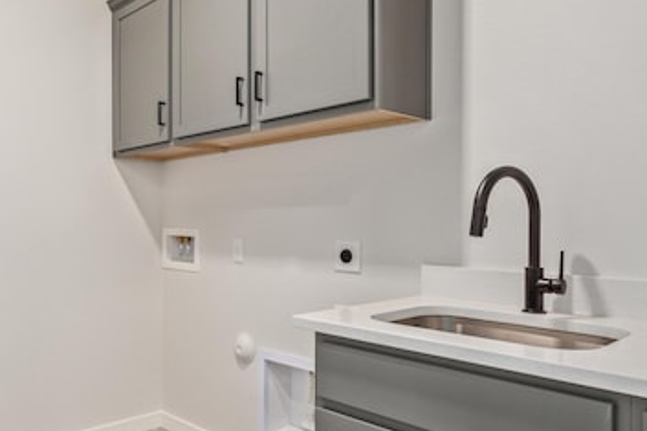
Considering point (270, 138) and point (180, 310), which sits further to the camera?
point (180, 310)

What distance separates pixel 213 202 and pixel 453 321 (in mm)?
1340

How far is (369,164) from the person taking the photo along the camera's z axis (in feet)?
6.73

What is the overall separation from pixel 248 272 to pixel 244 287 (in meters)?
0.07

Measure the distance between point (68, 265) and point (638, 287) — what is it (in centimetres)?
219

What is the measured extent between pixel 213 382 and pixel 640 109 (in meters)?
1.99

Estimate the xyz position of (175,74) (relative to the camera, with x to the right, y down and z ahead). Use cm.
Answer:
(-63, -60, 233)

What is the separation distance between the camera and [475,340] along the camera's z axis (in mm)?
1244

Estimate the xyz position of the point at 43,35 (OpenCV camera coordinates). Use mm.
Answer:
(-1288, -826, 2431)

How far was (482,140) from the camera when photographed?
1.80 m

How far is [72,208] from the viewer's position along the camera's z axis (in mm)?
2540

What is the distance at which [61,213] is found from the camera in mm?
2499

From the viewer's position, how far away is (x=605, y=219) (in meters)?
1.60

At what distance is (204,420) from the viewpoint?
8.79 feet

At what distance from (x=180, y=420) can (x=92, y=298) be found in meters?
0.76

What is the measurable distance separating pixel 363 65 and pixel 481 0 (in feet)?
1.42

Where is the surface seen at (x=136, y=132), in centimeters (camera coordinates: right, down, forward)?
(-88, -39, 255)

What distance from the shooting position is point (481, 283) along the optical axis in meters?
1.77

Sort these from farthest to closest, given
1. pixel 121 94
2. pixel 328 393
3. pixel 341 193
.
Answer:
pixel 121 94 > pixel 341 193 > pixel 328 393

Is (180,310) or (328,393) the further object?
(180,310)

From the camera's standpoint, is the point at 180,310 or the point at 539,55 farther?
the point at 180,310

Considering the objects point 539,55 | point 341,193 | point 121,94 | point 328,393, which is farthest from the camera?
point 121,94

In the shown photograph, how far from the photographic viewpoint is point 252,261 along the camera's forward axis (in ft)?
8.03
